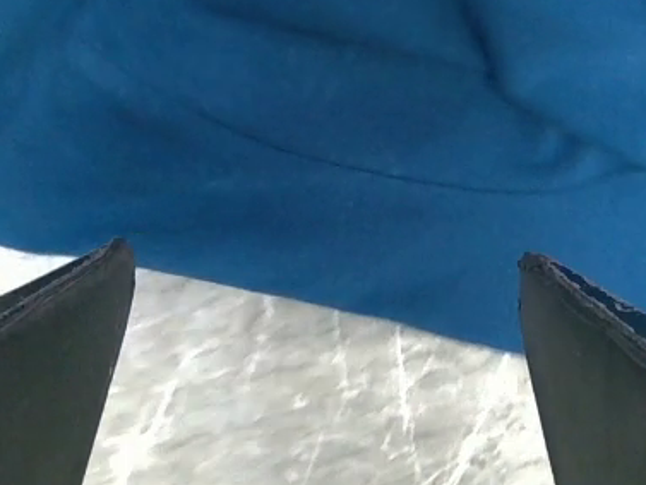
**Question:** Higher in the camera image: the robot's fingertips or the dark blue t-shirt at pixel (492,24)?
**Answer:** the dark blue t-shirt at pixel (492,24)

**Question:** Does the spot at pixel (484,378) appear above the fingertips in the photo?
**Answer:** no

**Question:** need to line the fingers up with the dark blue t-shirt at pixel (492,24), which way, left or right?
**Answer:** right

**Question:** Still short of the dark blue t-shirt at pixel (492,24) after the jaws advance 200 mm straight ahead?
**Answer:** no

